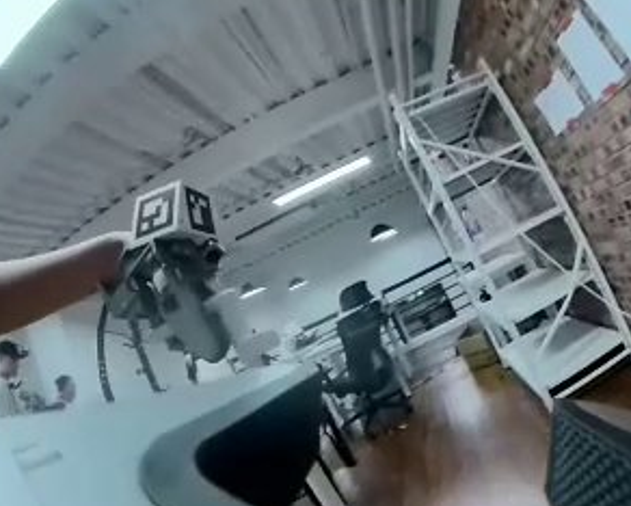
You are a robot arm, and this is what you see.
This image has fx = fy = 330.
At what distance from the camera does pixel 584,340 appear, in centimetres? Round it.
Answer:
148 cm
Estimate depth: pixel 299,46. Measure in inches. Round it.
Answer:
93 in
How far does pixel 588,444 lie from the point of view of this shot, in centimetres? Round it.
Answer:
6 cm
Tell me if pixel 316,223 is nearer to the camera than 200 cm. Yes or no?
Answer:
No
